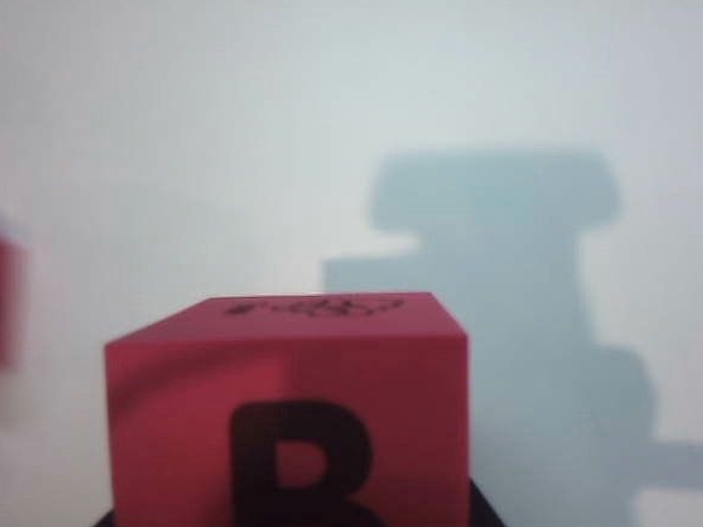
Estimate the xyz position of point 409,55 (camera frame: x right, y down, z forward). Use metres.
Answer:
(0.020, -0.072, 0.190)

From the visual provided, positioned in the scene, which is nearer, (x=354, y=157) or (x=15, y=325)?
(x=354, y=157)

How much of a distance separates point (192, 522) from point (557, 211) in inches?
5.94

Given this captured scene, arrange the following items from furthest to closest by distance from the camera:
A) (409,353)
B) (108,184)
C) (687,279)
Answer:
(108,184)
(687,279)
(409,353)

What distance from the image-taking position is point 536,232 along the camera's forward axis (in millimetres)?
184

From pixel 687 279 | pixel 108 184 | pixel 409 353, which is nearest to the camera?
pixel 409 353

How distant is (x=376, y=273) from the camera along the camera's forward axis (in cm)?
19.4

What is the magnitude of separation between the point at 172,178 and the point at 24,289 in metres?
0.07

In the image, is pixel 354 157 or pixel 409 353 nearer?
pixel 409 353

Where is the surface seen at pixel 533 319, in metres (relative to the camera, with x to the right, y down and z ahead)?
(0.062, 0.019, 0.185)

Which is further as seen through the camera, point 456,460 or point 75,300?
point 75,300

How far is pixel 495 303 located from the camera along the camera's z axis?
0.19m

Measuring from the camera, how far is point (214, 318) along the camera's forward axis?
9.4 cm

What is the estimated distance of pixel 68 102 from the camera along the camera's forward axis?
8.37 inches

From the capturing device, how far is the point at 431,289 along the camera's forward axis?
7.50 inches

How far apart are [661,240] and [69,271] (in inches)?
8.39

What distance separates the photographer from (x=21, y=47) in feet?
0.70

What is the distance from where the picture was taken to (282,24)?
0.646 feet

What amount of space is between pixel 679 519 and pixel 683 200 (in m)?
0.10

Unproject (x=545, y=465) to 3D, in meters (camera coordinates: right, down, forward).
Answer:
(0.066, 0.068, 0.184)

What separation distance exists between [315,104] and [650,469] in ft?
0.55

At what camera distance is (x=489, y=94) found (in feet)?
0.61

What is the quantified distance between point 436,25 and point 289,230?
8.7 cm
